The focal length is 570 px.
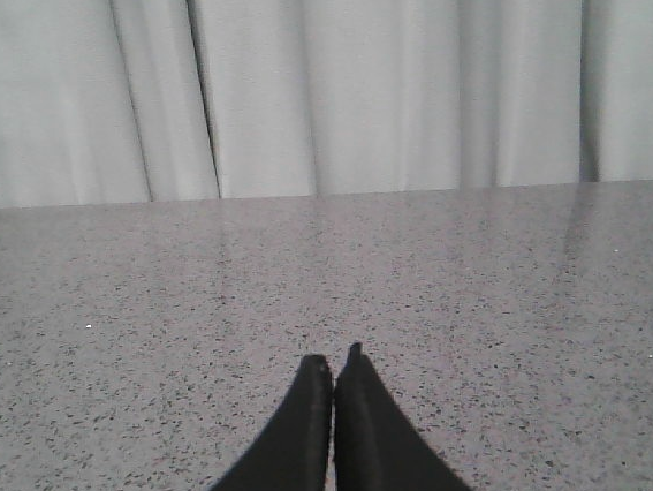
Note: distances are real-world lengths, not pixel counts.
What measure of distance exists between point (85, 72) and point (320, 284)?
32.4cm

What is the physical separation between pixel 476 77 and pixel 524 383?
39.6 centimetres

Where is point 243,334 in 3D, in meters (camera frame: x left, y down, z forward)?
(0.049, 0.053, 0.340)

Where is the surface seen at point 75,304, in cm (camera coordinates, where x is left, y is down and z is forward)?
(16.9, 4.0, 38.8)

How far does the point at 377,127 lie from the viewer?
598 mm

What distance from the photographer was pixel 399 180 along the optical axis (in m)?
0.610

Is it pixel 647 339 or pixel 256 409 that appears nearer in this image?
pixel 256 409

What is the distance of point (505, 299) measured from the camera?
372mm

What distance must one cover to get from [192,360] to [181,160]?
313 millimetres

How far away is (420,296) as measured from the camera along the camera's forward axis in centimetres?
37.8

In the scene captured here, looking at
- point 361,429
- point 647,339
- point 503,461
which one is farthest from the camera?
point 647,339

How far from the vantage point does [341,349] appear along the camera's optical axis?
12.66 inches

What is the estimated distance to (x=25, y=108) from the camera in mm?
556

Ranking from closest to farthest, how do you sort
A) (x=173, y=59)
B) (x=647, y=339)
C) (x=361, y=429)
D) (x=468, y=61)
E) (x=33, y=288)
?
(x=361, y=429) → (x=647, y=339) → (x=33, y=288) → (x=173, y=59) → (x=468, y=61)

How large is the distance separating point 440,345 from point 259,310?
11.9 centimetres

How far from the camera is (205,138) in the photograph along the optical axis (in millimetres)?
578

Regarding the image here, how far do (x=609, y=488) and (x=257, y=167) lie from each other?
444 mm

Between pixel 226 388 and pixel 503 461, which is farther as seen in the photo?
pixel 226 388

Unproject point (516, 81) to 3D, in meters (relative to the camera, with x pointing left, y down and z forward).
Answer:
(-0.192, -0.166, 0.572)

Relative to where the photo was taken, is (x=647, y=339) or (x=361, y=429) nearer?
(x=361, y=429)

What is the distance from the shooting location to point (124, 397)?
290 mm

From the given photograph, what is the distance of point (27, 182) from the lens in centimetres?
58.6

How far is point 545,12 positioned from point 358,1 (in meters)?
0.182
